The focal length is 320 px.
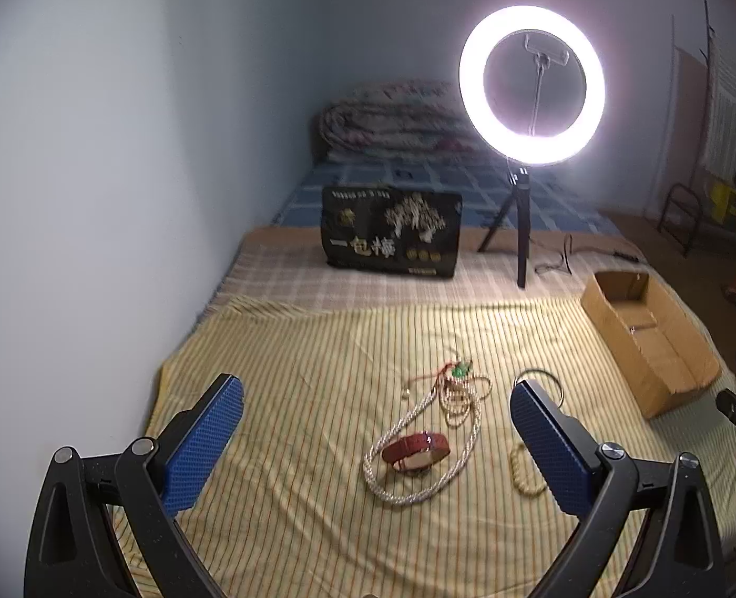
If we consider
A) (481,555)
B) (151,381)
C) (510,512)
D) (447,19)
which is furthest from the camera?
(447,19)

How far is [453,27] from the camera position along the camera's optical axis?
3.701ft

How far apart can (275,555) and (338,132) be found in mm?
1237

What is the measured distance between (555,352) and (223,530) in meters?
0.475

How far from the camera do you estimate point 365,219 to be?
0.535m

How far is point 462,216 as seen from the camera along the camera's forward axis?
31.36 inches

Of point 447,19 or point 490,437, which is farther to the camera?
point 447,19

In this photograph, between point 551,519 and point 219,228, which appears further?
point 219,228

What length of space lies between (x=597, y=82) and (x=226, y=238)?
731mm

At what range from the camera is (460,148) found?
114.9 centimetres

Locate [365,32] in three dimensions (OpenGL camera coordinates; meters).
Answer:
(-0.017, 1.272, -1.165)

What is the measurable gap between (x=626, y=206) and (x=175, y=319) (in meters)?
2.531

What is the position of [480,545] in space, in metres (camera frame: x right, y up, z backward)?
(0.105, -0.235, -0.227)

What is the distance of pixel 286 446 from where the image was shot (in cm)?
32.1

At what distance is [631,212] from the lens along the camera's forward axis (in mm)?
1685

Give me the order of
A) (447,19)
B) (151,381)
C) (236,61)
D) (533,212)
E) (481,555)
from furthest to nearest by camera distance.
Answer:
(447,19) → (533,212) → (236,61) → (151,381) → (481,555)

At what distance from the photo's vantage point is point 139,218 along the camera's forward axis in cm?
32.8

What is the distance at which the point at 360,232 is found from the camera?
54.5 cm

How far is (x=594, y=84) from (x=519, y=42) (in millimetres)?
149

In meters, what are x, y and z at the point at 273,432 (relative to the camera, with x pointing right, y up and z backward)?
(-0.107, -0.151, -0.333)

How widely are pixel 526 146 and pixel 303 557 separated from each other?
612 millimetres

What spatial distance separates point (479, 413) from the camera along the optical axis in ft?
1.117
